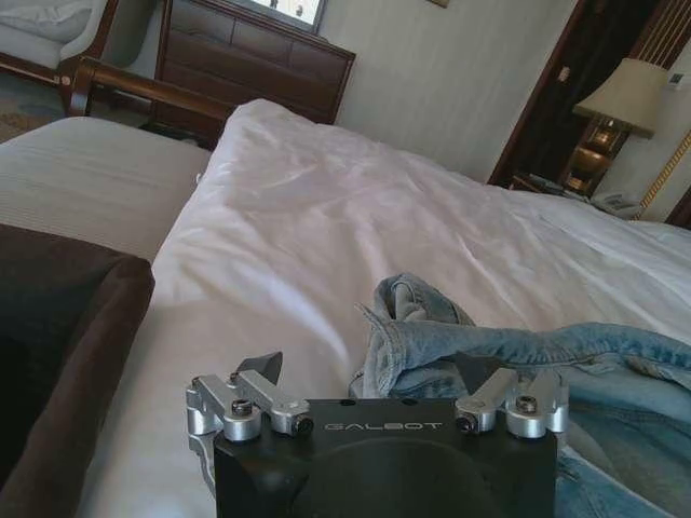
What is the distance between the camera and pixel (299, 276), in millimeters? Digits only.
453

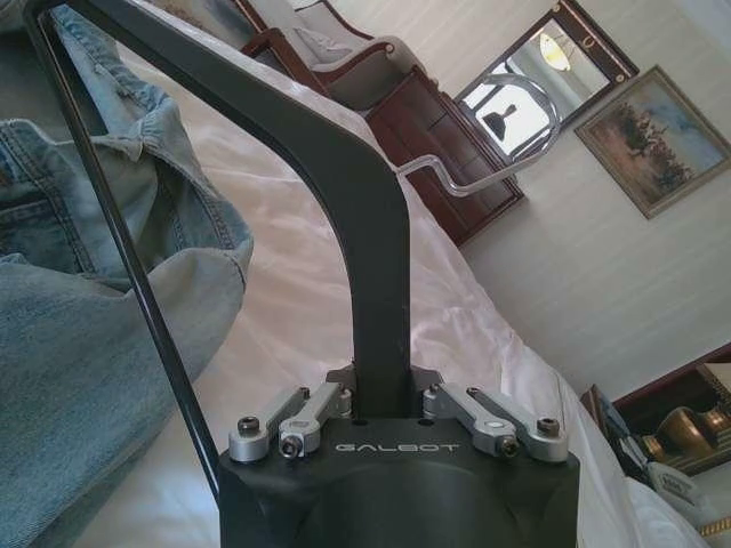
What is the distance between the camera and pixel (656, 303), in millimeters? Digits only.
3099

